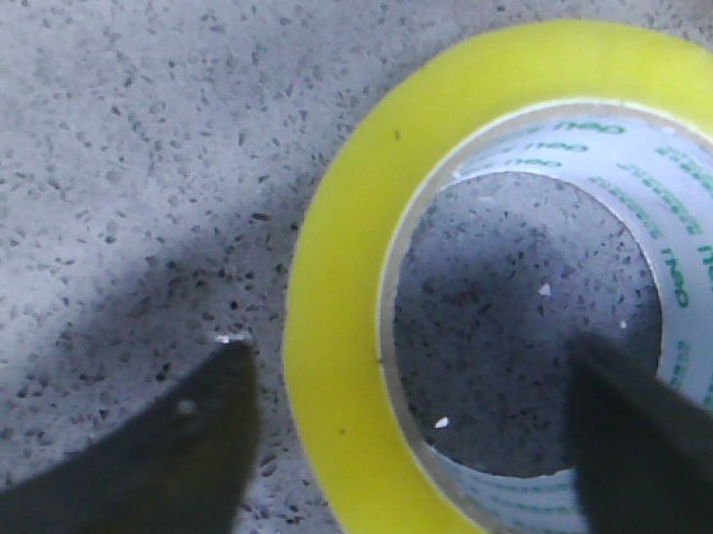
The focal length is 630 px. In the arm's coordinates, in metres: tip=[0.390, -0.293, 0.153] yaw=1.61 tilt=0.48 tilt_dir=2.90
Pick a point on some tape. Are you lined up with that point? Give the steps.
Tape: at (629, 114)
Where the gripper would land: (407, 414)
Offset right in the image ≈ 0.035 m
Offset up in the image ≈ 0.055 m
Image right, in the arm's axes = (cos(yaw), sin(yaw)) = (cos(1.61), sin(1.61)) = (-0.039, 0.999)
Image up, in the arm's axes = (-sin(yaw), cos(yaw)) = (-0.999, -0.039)
Move = offset right × image right + offset up × image up = 0.035 × (-0.039, 0.999) + 0.055 × (-0.999, -0.039) = (-0.056, 0.033) m
Target = tip + move = (0.390, -0.293) + (-0.056, 0.033) = (0.334, -0.260) m
Length of the move = √((-0.056)² + 0.033²) = 0.065 m
Lined up (within 0.02 m)? 0.065 ≥ 0.02, so no
